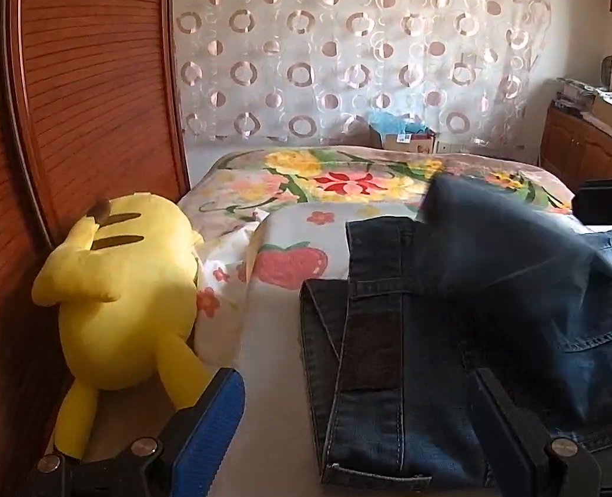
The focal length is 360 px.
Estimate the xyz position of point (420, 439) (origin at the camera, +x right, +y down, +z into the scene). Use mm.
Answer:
(62, 106, 175)

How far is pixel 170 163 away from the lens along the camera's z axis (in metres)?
1.177

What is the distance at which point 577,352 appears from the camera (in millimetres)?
193

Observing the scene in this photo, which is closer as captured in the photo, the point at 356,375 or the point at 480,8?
the point at 356,375

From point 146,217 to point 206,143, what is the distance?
1.720 metres

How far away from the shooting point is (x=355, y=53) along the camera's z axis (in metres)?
1.863

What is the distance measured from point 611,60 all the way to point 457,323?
254.5 cm

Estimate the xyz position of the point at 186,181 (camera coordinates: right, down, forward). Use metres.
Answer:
(-0.457, -0.261, 1.326)

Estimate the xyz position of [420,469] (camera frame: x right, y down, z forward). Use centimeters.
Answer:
(5.9, 11.7, 16.1)

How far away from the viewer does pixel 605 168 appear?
1447 millimetres

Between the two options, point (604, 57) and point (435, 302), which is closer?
point (435, 302)

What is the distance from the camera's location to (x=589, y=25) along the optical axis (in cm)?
151.9

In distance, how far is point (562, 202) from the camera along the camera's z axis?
1170mm

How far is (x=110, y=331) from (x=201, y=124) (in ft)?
6.435

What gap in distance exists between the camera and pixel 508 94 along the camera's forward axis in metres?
1.861

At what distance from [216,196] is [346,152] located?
619mm

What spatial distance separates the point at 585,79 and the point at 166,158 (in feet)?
8.337

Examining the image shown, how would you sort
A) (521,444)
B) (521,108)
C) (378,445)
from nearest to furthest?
(521,444) < (378,445) < (521,108)

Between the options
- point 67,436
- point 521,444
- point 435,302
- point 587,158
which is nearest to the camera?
point 521,444

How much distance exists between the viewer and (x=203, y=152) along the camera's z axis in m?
2.216

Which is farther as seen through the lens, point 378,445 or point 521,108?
point 521,108

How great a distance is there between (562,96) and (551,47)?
1.113 feet

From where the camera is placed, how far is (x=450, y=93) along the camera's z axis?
1937mm
